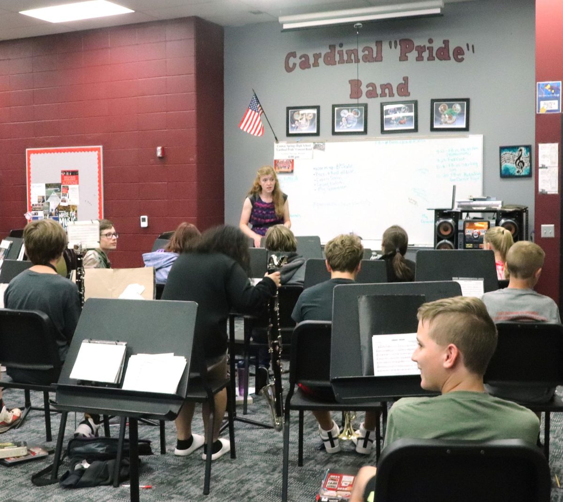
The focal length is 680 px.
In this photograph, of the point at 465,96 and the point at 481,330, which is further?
the point at 465,96

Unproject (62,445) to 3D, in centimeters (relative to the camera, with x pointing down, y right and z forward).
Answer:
(95, -107, 332)

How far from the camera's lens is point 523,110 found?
661 cm

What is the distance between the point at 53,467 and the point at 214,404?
86 cm

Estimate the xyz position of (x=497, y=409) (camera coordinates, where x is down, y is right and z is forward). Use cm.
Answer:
(35, 48, 152)

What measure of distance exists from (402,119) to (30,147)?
4617mm

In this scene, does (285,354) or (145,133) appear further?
(145,133)

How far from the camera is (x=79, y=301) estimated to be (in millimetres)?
3426

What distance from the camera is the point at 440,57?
6.89 meters

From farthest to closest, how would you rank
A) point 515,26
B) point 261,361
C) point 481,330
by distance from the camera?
point 515,26 > point 261,361 > point 481,330

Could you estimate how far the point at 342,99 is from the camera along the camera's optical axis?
7352 mm

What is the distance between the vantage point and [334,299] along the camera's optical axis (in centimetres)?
266

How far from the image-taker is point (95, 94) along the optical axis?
8031mm

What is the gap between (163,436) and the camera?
3.54 meters

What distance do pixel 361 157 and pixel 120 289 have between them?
4.19 m

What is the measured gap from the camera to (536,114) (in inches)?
230

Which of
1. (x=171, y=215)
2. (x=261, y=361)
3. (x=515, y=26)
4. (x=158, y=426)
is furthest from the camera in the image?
(x=171, y=215)

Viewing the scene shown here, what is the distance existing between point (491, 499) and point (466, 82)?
598 centimetres

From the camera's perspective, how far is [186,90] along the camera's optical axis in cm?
750

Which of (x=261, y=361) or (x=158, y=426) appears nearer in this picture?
(x=158, y=426)

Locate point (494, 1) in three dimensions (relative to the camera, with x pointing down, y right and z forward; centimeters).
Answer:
(-242, 207, 664)

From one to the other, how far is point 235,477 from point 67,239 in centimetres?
151

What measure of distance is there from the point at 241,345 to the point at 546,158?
3030 millimetres
